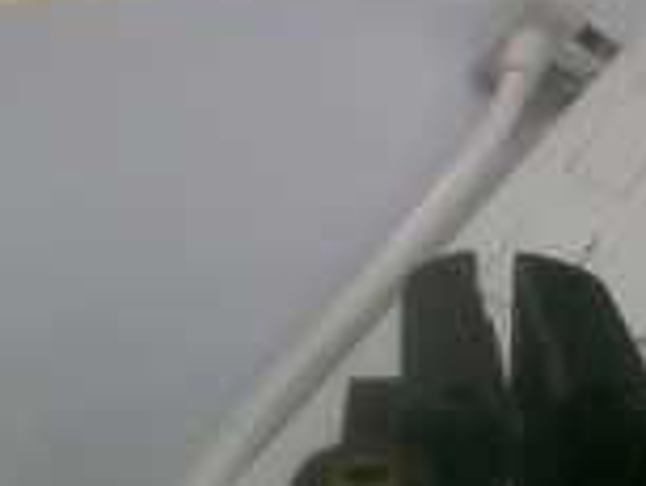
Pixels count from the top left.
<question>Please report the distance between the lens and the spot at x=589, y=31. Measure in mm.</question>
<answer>Roughly 242 millimetres.</answer>
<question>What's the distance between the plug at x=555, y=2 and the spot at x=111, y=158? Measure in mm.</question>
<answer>My estimate is 118 millimetres.</answer>
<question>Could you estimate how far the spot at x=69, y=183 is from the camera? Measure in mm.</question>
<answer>207 millimetres.</answer>
